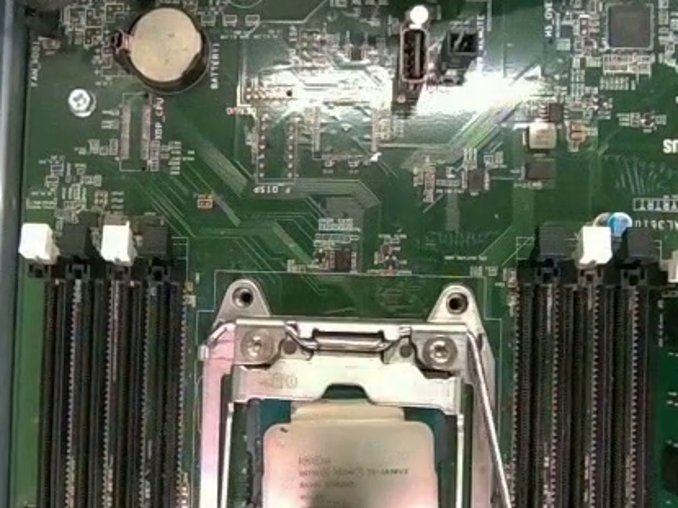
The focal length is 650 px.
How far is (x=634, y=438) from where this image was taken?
164 millimetres

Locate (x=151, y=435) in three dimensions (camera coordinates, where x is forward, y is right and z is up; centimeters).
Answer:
(16.7, -5.0, -4.8)

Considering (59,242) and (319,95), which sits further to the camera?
(319,95)

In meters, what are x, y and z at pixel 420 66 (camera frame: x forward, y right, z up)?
(0.165, 0.020, 0.047)

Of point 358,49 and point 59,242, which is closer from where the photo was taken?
point 59,242

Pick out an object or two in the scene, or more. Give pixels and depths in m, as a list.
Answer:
- cpu cover [216, 459]: 0.165 m

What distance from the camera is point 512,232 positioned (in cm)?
17.3

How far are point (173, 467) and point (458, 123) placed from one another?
0.118 meters

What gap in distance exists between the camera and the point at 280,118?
175 mm

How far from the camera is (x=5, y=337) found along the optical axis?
0.166 metres

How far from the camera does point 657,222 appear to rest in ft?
0.568

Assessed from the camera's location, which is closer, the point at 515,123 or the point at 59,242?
the point at 59,242

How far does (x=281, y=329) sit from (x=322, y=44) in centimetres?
7.7

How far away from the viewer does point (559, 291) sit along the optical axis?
167 millimetres

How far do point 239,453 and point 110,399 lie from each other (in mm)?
38

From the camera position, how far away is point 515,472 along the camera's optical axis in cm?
16.5

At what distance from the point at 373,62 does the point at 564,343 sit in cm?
8.9

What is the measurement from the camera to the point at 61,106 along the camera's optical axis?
0.176m
